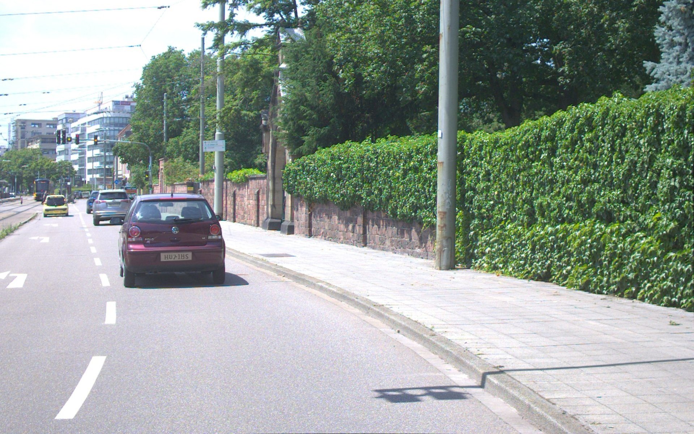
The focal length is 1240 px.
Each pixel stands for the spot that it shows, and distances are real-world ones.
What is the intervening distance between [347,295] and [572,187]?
339 cm

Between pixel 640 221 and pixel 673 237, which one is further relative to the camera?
pixel 640 221

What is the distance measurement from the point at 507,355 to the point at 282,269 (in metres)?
12.2

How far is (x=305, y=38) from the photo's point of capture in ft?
118

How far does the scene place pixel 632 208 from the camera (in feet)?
49.6

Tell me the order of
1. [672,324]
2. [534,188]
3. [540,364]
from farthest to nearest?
[534,188] → [672,324] → [540,364]

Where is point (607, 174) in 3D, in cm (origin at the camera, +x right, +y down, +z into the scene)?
(332, -48, 1565)

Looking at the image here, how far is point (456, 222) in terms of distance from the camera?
2088 centimetres

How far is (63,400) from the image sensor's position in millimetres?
9108

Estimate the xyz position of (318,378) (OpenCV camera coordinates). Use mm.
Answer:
(-210, 1336, 10065)

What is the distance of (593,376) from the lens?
9.45 metres

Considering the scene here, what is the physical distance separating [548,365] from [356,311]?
553 cm

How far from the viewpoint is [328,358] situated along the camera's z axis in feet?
36.6

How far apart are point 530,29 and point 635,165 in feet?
62.9

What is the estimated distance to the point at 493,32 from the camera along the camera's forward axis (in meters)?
31.6

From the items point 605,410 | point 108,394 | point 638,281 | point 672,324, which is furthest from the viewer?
point 638,281

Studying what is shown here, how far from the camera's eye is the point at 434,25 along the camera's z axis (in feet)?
105

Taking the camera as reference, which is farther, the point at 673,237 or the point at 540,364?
the point at 673,237

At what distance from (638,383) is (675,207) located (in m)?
5.20

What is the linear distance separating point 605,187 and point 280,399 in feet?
25.7

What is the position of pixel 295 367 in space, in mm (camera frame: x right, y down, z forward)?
(-418, 1320, 10601)

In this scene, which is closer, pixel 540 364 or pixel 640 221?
pixel 540 364

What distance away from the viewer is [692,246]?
13717 millimetres
